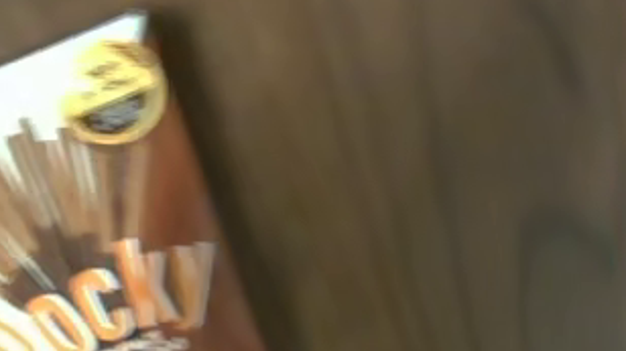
distance from the surface at (33, 138) to the Pocky box seen at (70, 274), in millimetres? Roughly is fine. Reply in plain English.

approx 36 millimetres

What distance is the Pocky box seen at (70, 274) from the camera at, in millimetres? Roughly is fine. Reply in plain English.

That's 159 millimetres.

Report the depth value at the surface at (488, 177). I need it in millimetres. Roughly is fine. Reply in plain English.

Roughly 240 millimetres.

Determine whether the surface at (33, 138) is positioned farther from the camera than the surface at (610, 57).

nope

130 millimetres — is the surface at (486, 244) closer than that to the camera?

nope

I need to know which is nearer the camera, the surface at (218, 143) or the surface at (419, 143). Reply in plain English.

The surface at (218, 143), I think.

What is the direct line distance between the surface at (23, 23) and the surface at (488, 177), in millimetres? Roughly is fine. Reply in plain English.

About 159 millimetres, straight-line.

